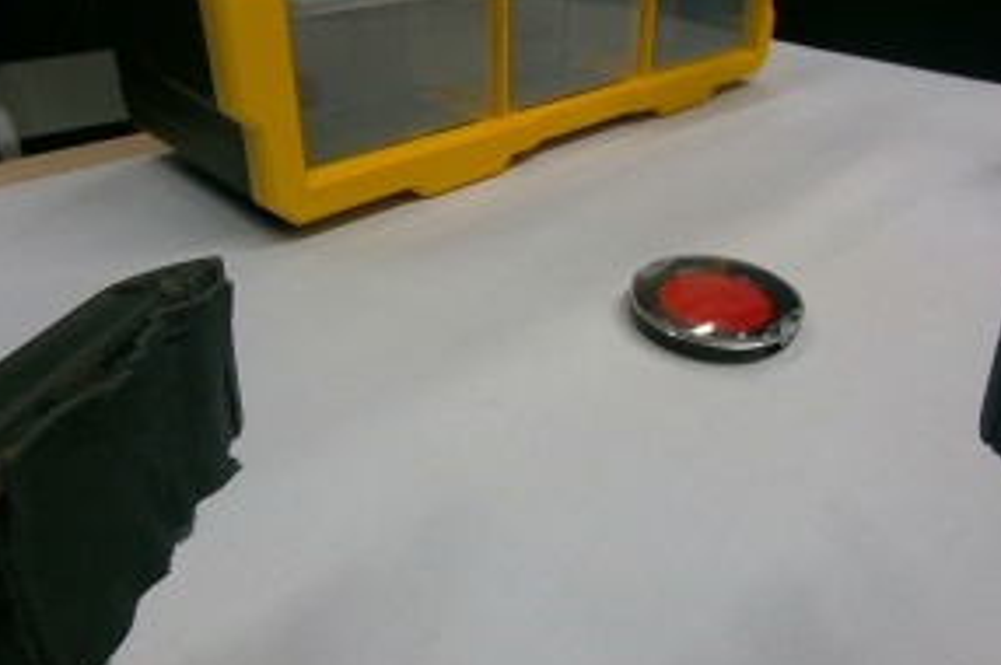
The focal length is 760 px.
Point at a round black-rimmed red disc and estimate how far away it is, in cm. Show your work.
Pixel: (715, 306)
Edge pixels: (631, 308), (803, 308)
Size in pixels = 803 - 631 = 172 px
True size ~ 6.1 cm
Distance from the camera = focal length * true size / size in pixels = 760 * 6.1 / 172 = 27.0 cm
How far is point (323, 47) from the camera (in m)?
0.31
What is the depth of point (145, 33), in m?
0.34
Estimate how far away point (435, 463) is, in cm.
21.0
